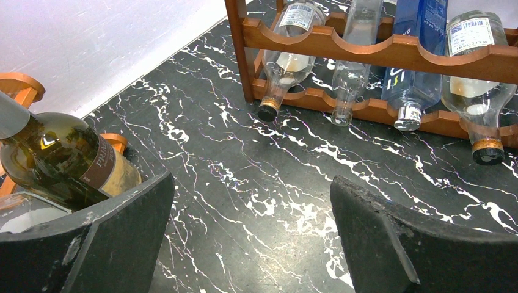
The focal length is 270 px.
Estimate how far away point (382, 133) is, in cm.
41.3
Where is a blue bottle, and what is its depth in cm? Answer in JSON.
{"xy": [410, 93], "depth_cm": 37.2}
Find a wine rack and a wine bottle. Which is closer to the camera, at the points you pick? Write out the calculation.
Wine rack: at (22, 88), depth ≈ 31.8 cm
Wine bottle: at (62, 162), depth ≈ 21.9 cm
Compare the depths: 21.9 < 31.8
Closer: wine bottle
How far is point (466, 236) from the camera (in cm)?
6.3
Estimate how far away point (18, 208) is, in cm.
19.3
